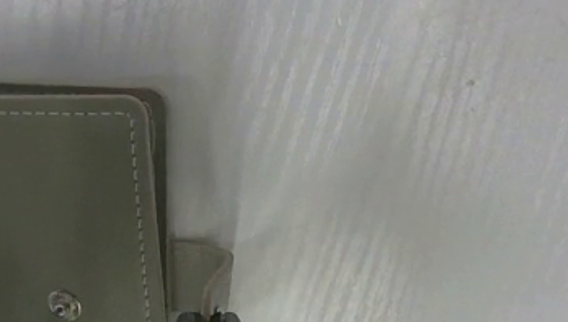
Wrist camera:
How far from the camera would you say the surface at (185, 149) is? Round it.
about 7 in

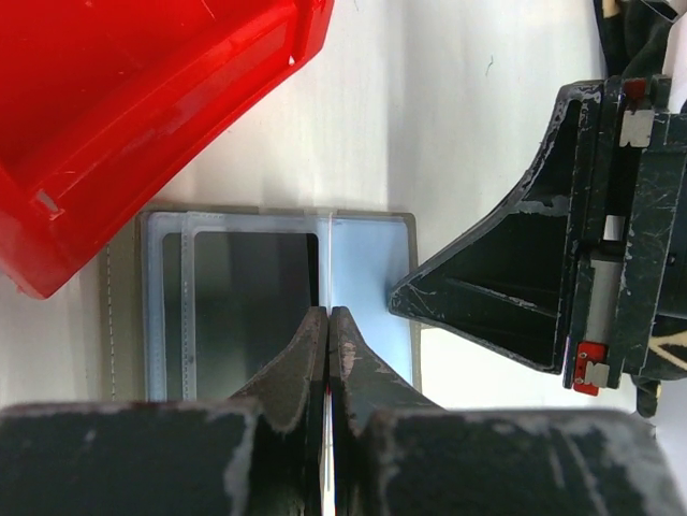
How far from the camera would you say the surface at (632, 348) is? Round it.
about 6 in

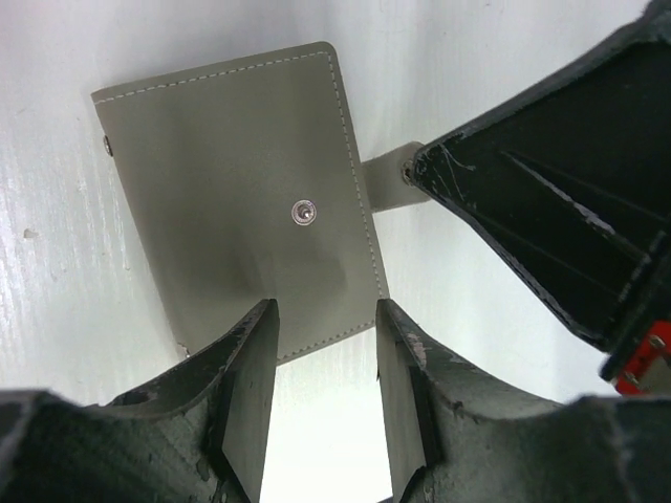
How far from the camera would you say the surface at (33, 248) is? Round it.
about 6 in

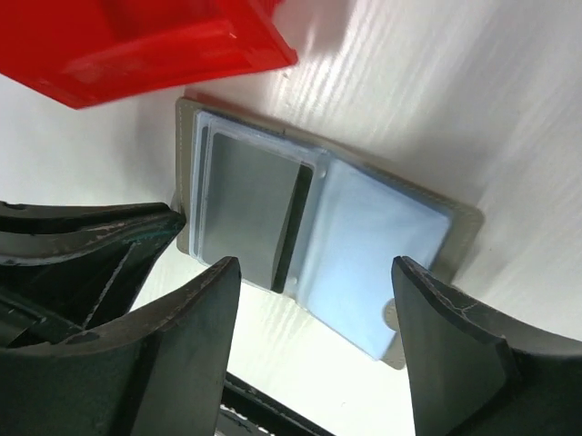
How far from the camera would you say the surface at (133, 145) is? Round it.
about 9 in

